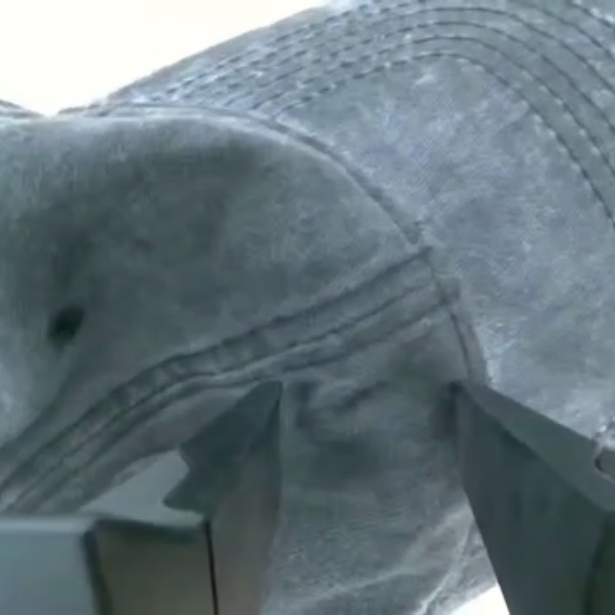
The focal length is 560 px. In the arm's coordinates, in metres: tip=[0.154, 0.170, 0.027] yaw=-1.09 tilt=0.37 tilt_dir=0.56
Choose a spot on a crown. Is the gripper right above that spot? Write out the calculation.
Crown: at (368, 402)
Spot straight below the gripper: (373, 409)
Gap right in the picture ≈ -0.001 m
Gap up in the picture ≈ 0.002 m
Picture right, in the arm's axes = (cos(yaw), sin(yaw)) = (cos(-1.09), sin(-1.09)) = (0.462, -0.887)
Picture up, in the arm's axes = (-sin(yaw), cos(yaw)) = (0.887, 0.462)
Move = gap right * picture right + gap up * picture up = -0.001 * (0.462, -0.887) + 0.002 * (0.887, 0.462) = (0.001, 0.002) m
Target = tip + move = (0.154, 0.170) + (0.001, 0.002) = (0.155, 0.172) m
Distance to move = sqrt(0.001^2 + 0.002^2) = 0.002 m
Lined up (within 0.02 m)? 0.002 < 0.02, so yes
